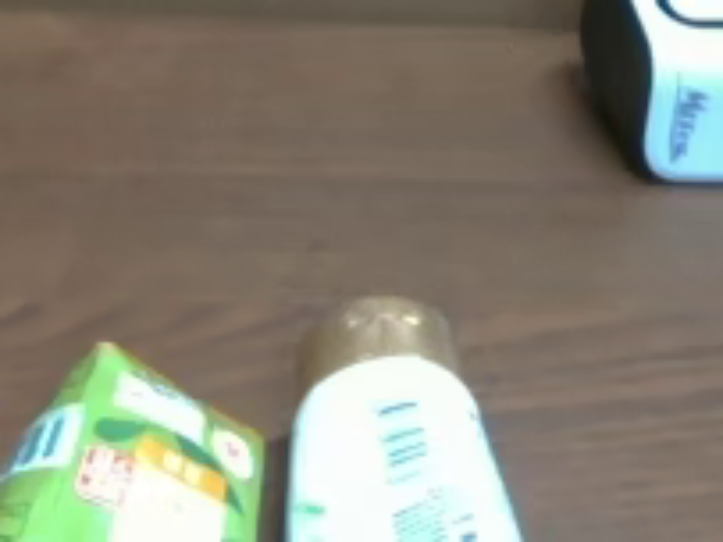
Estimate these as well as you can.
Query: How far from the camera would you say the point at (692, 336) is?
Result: 41.8 centimetres.
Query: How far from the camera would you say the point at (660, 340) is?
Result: 41.6 centimetres.
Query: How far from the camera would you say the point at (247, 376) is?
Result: 37.6 centimetres.
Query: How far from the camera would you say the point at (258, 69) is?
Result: 56.3 centimetres.
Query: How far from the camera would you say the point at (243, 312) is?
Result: 40.4 centimetres.
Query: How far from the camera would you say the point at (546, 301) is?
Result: 42.7 centimetres.
